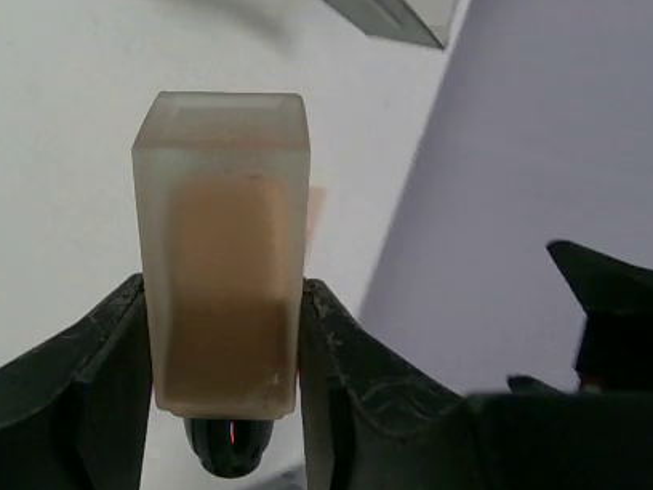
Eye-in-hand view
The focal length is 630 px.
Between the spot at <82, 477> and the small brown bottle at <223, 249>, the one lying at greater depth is the small brown bottle at <223, 249>.
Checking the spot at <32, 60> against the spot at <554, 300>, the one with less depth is the spot at <32, 60>.
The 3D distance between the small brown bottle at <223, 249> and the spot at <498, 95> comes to 78.7 cm.
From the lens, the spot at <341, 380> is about 8.6 cm away.
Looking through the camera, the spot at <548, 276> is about 79.2 cm away.
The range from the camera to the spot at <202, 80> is 34.5 cm.
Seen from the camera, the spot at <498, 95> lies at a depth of 84.4 cm.
